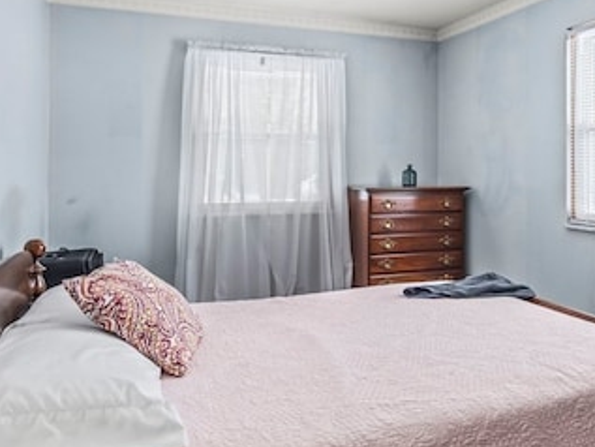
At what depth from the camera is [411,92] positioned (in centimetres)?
467

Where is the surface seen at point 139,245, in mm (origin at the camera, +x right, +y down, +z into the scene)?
(-1109, 145, 4199)

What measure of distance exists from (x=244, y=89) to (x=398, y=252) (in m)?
1.68

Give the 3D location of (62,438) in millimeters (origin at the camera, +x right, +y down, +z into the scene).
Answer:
(-495, 459, 1299)

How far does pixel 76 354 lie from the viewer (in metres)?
1.50

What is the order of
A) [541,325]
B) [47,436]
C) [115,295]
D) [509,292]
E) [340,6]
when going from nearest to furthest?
[47,436], [115,295], [541,325], [509,292], [340,6]

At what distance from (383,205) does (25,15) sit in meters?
2.49

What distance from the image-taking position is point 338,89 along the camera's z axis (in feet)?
14.3

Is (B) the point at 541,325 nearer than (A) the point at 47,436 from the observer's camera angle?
No

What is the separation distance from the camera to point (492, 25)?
155 inches

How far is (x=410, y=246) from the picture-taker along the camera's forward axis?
417cm

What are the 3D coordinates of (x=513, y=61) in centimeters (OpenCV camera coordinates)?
(152, -114, 372)

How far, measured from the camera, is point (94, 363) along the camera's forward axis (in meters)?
1.46

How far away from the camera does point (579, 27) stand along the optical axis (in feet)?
10.3

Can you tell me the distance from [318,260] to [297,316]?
1995mm

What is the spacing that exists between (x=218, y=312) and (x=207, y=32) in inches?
97.7

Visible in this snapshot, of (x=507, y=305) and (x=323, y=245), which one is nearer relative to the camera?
(x=507, y=305)

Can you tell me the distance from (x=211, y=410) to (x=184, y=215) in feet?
9.08

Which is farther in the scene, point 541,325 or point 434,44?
point 434,44

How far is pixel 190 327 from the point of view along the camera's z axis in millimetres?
1986

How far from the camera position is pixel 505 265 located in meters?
3.89

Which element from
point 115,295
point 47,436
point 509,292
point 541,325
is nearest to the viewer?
point 47,436

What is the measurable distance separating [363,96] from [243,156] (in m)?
1.13
